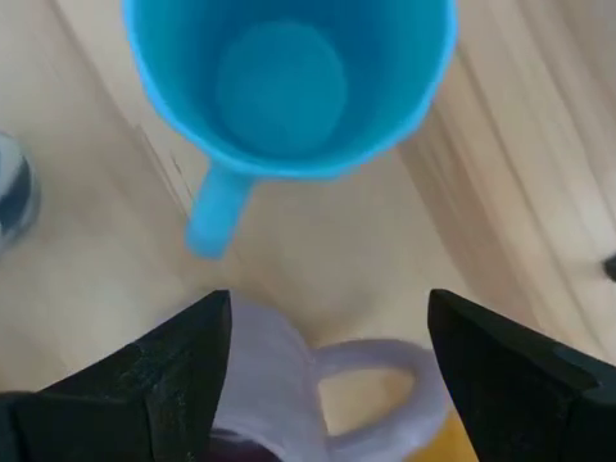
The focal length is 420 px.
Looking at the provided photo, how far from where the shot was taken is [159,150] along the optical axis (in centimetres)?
19.5

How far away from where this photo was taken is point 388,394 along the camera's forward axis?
0.216 m

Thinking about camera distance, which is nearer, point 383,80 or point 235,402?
point 235,402

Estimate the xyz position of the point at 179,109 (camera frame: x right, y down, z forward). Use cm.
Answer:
(-3.4, -3.2, 11.0)

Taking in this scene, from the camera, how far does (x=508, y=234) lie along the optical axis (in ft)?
0.699

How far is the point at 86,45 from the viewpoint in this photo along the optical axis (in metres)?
0.188

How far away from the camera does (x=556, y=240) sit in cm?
21.6

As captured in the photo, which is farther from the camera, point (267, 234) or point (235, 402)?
point (267, 234)

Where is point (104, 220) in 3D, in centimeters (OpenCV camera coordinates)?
(-9.7, -0.5, 19.5)

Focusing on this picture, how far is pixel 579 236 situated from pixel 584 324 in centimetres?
4.7

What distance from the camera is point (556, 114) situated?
0.686 feet

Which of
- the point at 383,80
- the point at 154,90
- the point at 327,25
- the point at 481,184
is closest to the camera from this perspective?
the point at 154,90

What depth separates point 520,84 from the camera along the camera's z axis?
0.206m

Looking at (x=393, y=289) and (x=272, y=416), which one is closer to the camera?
(x=272, y=416)

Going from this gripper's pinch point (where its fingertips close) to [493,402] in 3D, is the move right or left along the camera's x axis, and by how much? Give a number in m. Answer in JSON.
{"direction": "right", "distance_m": 0.028}

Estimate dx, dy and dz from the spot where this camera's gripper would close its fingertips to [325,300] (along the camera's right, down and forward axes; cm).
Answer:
(0.1, 1.6, 9.9)

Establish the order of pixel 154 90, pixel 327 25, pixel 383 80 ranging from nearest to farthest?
pixel 154 90 → pixel 383 80 → pixel 327 25

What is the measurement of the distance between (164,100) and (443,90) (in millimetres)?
148

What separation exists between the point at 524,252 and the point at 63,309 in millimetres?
231

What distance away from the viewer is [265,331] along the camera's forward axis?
0.544 feet

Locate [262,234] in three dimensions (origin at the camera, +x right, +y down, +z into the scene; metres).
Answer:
(-0.022, 0.002, 0.202)

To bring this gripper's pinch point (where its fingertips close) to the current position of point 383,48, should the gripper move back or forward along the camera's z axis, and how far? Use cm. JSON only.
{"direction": "forward", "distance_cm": 3.7}

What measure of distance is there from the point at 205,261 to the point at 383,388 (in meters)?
0.112

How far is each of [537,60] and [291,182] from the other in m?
0.134

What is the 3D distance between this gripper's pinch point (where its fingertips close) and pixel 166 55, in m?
0.086

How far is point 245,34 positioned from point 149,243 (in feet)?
0.353

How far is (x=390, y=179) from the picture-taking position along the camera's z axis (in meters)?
0.205
